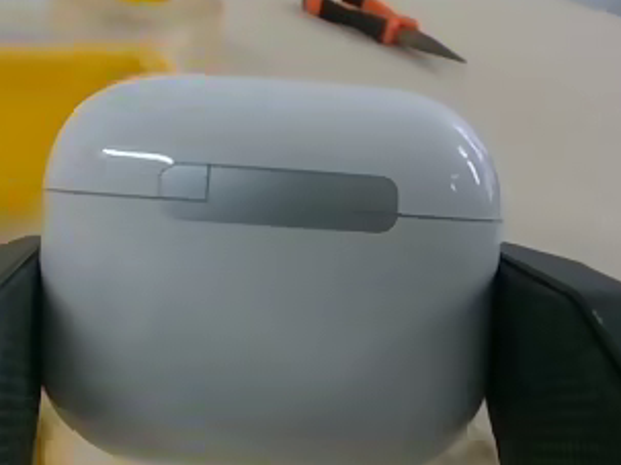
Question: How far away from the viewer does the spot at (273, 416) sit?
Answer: I'd say 89 mm.

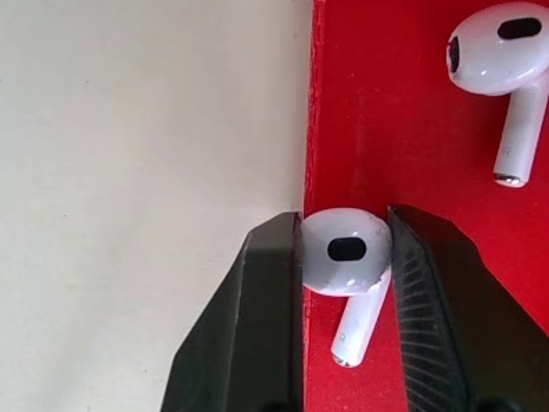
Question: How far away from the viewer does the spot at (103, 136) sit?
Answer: I'd say 117 mm.

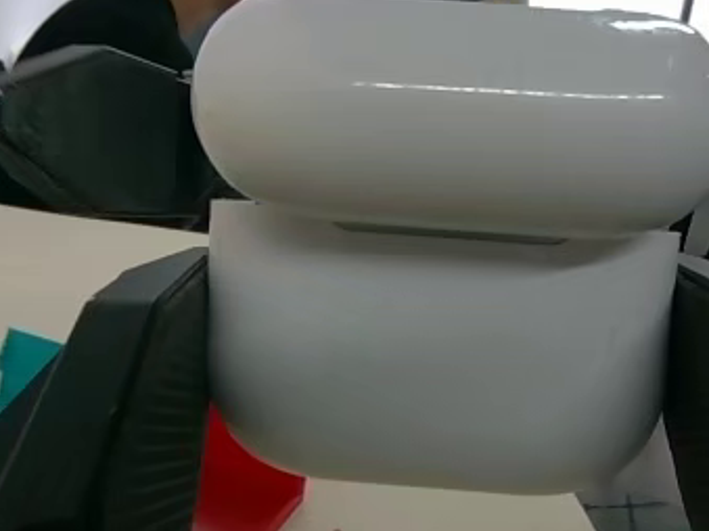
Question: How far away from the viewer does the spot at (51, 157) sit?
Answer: I'd say 110 mm.

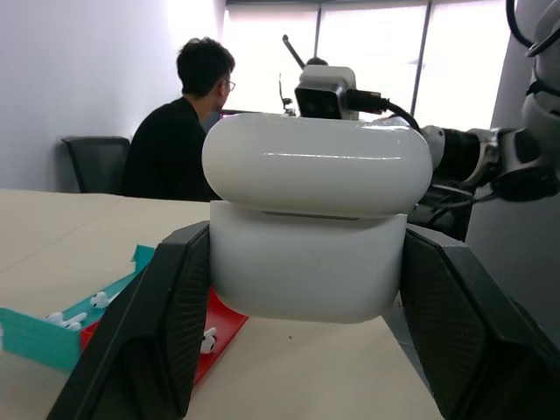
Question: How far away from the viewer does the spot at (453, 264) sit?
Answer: I'd say 70 mm.

